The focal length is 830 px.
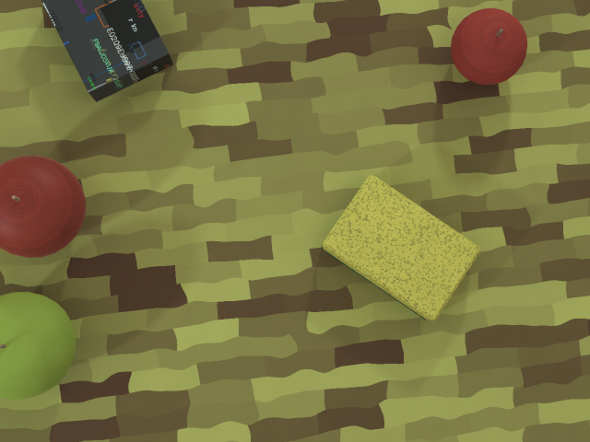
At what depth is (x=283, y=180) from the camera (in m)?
0.663

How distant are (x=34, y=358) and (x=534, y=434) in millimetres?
379

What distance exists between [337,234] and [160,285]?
0.145 m

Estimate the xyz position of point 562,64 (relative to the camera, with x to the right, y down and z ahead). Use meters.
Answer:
(0.223, -0.130, 0.680)

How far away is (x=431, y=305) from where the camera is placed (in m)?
0.623

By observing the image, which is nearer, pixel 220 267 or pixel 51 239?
pixel 51 239

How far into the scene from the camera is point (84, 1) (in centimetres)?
64.8

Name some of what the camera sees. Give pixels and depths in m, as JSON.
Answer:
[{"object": "sponge", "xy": [401, 248], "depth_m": 0.628}]

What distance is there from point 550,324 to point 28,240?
0.403 meters

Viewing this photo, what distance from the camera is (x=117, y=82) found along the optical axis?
64.9 cm

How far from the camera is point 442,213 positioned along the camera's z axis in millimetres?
662

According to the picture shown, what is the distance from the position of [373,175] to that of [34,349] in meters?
0.277

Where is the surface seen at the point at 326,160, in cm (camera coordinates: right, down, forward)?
(2.6, -4.9, 66.6)

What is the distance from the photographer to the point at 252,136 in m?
0.667

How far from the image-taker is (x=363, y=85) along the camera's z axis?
67.4 cm

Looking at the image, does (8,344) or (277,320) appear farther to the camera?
(277,320)

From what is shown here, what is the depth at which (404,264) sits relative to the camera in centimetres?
62.6
